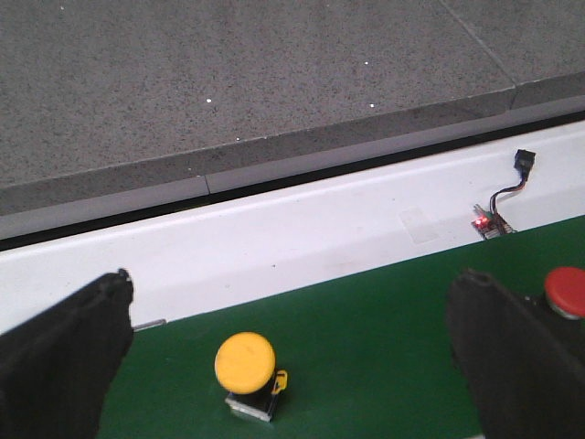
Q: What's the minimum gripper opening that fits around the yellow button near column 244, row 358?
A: 3.8 centimeters
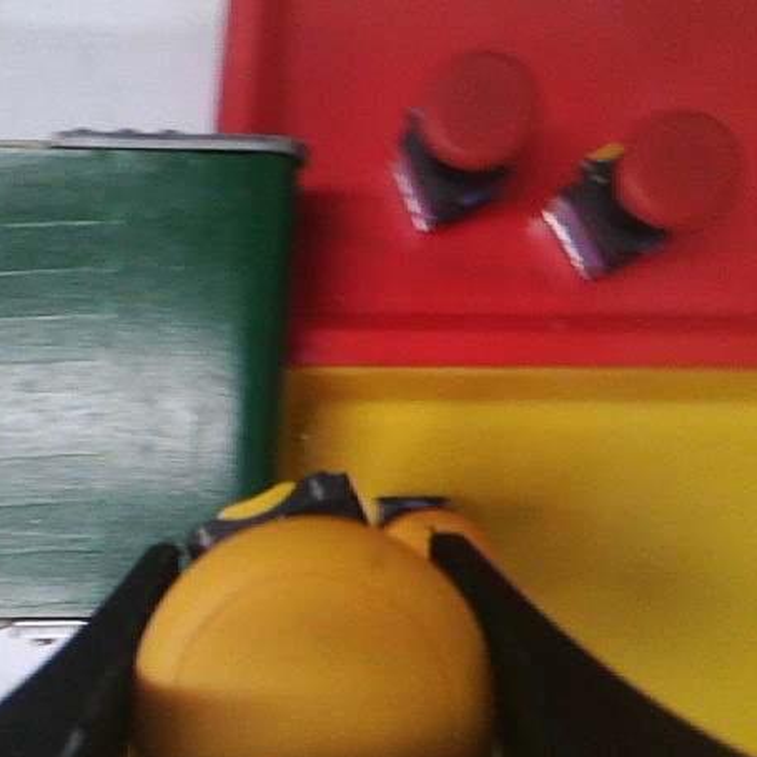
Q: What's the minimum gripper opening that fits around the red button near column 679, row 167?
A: 3.7 centimeters
